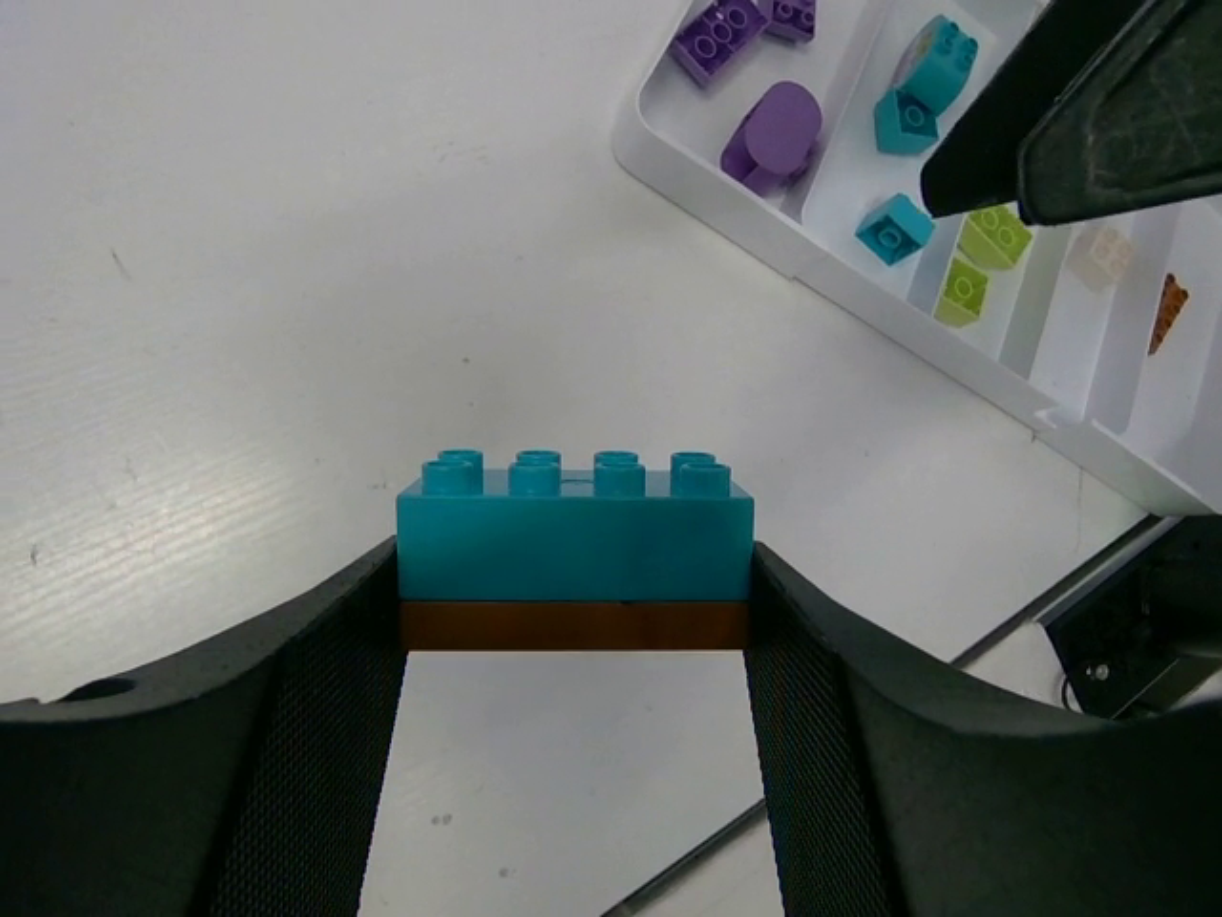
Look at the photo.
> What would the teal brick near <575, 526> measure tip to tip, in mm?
64 mm
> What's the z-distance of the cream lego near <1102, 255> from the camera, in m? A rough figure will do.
0.51 m
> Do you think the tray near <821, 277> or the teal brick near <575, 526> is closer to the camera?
the teal brick
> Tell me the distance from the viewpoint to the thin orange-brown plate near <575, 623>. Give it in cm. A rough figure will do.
14 cm
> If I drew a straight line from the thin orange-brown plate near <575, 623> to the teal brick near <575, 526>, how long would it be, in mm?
18 mm
